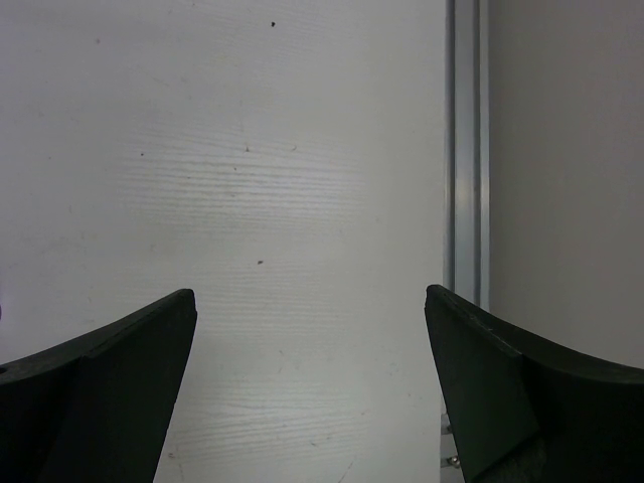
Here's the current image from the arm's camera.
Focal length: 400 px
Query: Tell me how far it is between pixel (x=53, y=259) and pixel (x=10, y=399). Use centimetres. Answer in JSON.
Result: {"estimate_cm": 23.6}
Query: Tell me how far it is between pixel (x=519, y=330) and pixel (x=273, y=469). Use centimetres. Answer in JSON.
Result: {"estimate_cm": 26.5}
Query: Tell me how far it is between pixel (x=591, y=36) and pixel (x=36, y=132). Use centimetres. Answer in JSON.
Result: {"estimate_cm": 42.3}
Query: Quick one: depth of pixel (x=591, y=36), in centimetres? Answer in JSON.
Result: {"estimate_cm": 32.1}
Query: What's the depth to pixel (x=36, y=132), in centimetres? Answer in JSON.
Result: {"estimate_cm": 25.9}
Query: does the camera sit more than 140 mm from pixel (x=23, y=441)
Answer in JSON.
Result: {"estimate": false}
